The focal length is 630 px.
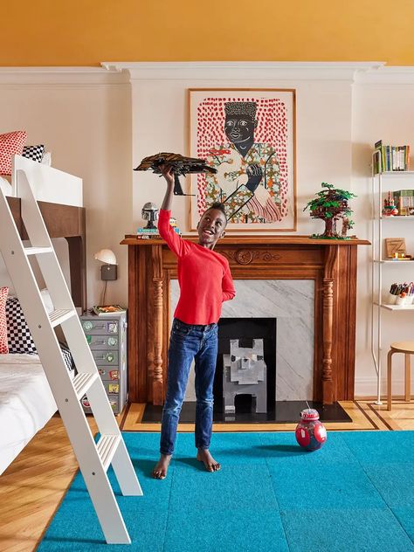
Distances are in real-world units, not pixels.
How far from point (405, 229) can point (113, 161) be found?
2360 mm

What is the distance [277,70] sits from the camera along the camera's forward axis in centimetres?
472

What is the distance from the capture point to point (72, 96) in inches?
191

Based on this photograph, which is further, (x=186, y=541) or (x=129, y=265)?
(x=129, y=265)

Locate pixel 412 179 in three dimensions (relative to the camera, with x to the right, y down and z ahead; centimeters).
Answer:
(162, -76, 496)

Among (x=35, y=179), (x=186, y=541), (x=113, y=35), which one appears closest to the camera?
(x=186, y=541)

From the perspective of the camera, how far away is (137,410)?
181 inches

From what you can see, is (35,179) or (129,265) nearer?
(35,179)

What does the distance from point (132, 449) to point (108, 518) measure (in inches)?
45.7

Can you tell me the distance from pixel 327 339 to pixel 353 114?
175 cm

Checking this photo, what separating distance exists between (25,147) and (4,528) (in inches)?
103

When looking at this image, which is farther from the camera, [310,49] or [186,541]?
[310,49]

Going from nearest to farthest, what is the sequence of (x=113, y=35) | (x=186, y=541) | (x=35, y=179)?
(x=186, y=541) < (x=35, y=179) < (x=113, y=35)

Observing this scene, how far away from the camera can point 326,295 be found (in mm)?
4688

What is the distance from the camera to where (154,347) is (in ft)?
15.4

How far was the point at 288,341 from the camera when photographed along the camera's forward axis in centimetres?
481

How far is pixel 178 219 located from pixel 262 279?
78cm

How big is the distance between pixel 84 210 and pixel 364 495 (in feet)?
9.70

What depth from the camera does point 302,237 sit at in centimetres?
480

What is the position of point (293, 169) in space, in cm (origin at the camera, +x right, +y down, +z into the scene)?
(65, -81, 479)

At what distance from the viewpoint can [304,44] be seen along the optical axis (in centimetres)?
450

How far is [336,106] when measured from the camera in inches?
187

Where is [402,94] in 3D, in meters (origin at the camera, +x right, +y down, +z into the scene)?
(1.51, -1.40, 4.88)
